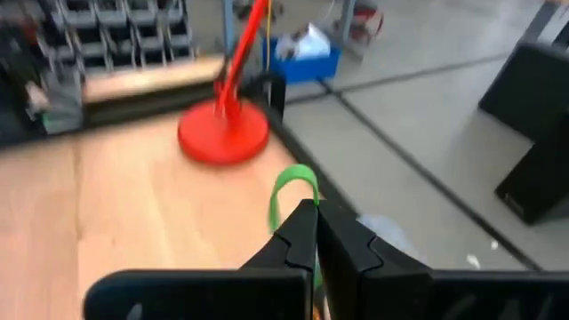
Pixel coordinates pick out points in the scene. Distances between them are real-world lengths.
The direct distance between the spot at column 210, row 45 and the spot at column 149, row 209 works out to 2.37 m.
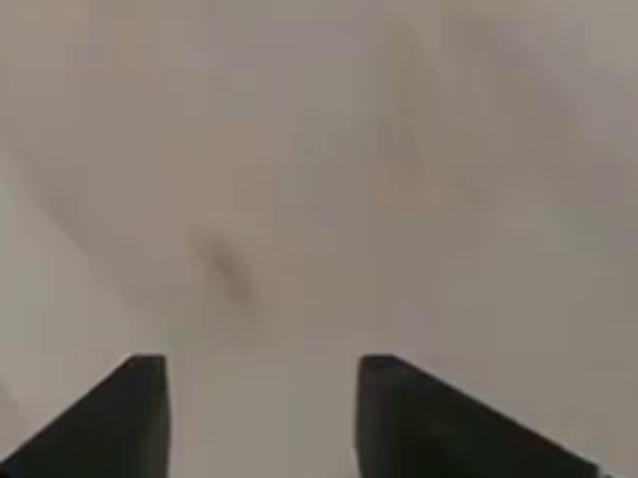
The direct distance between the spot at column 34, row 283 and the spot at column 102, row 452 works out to 0.19 m.
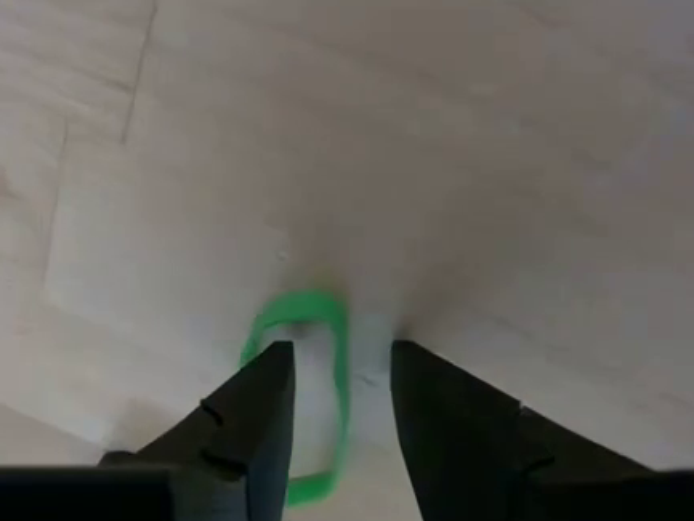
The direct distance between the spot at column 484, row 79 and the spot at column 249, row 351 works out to 0.07 m.
